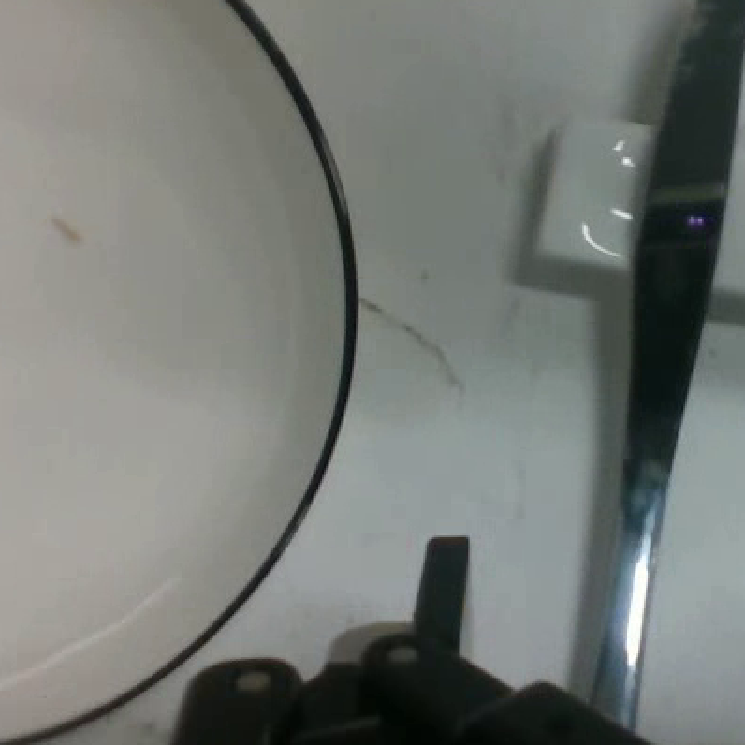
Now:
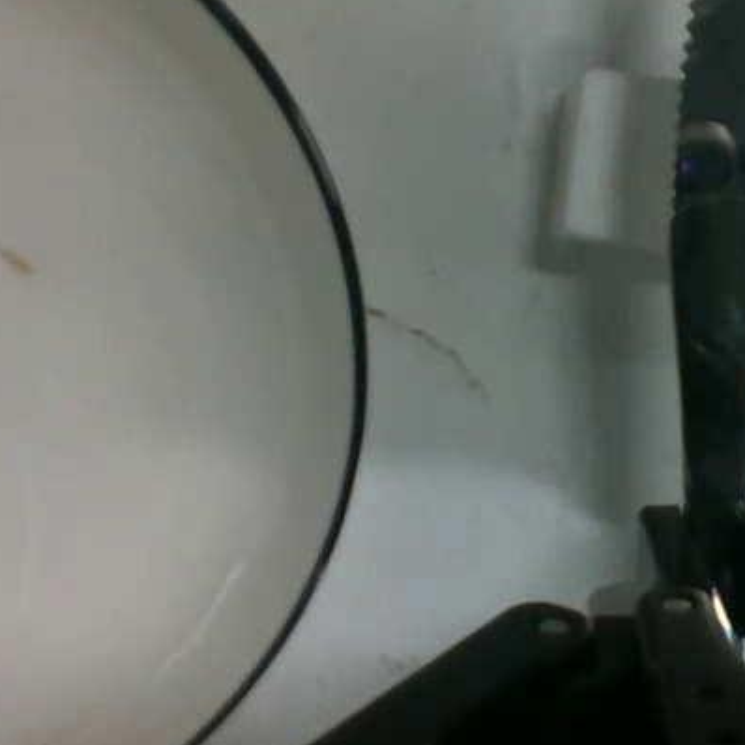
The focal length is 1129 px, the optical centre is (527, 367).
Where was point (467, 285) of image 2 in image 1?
[454, 292]
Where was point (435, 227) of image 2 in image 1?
[430, 239]
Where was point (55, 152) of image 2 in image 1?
[112, 146]
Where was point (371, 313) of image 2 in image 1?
[366, 306]
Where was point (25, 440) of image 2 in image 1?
[58, 392]
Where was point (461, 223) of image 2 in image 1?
[454, 238]
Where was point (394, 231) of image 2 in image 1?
[394, 239]
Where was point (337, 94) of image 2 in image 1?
[357, 118]
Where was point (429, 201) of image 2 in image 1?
[428, 216]
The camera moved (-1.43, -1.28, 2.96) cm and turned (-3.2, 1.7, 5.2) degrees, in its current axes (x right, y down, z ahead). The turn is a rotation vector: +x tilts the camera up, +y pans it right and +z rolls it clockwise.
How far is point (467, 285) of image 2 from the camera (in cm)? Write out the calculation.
Same point in image 1: (454, 292)
Lens distortion: small
Corrected for the turn = (454, 292) rotated by (3.2, -1.7, -5.2) degrees = (410, 237)
Disparity in x = 410 - 467 = -57 px
Pixels from centre = 410 - 527 = -117 px
Depth = (focal length * move right - pixels from centre * move ahead) / disparity = (1129 * (-1.43) - (-117) * 2.96) / (-57) = (-1614.47 - (-346.32)) / (-57) = -1268.15 / (-57) = 22.2 cm
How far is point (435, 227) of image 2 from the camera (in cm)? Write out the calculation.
Same point in image 1: (430, 239)
Lens distortion: small
Corrected for the turn = (430, 239) rotated by (3.2, -1.7, -5.2) degrees = (381, 185)
Disparity in x = 381 - 435 = -54 px
Pixels from centre = 381 - 527 = -146 px
Depth = (focal length * move right - pixels from centre * move ahead) / disparity = (1129 * (-1.43) - (-146) * 2.96) / (-54) = (-1614.47 - (-432.16)) / (-54) = -1182.31 / (-54) = 21.9 cm
